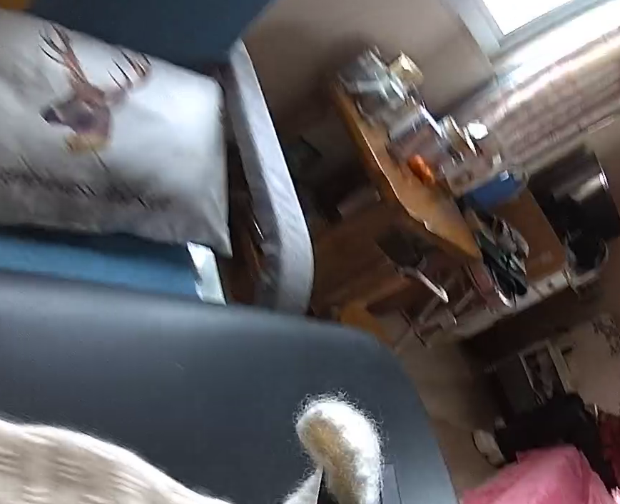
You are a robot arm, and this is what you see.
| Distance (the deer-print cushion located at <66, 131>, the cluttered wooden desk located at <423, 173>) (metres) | 0.883 |
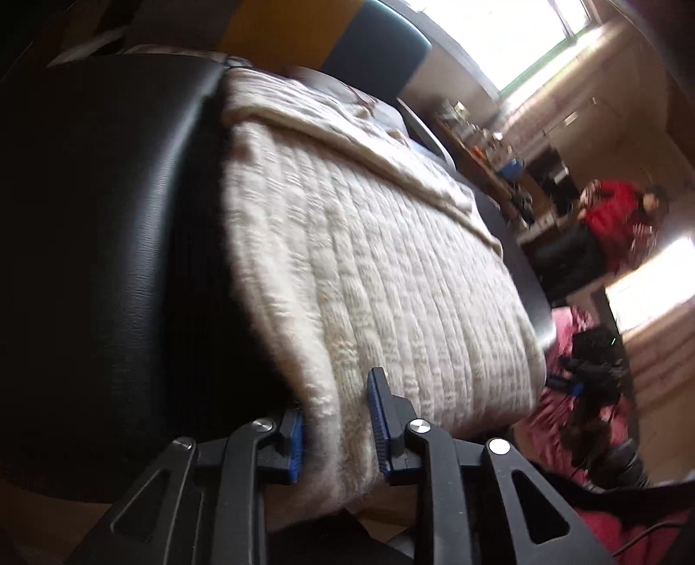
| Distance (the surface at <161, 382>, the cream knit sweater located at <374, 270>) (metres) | 0.159 |
